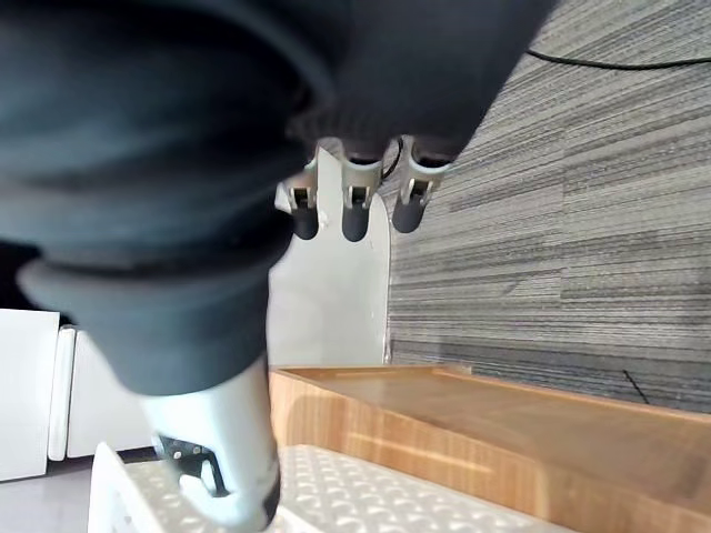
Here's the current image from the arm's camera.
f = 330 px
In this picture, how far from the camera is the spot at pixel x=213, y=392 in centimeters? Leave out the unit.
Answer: 6.5
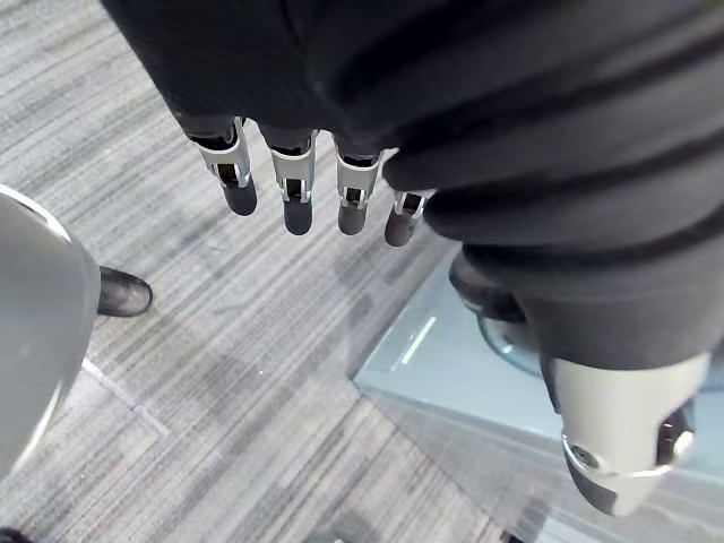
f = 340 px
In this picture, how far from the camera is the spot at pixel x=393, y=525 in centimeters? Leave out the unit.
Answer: 63.5
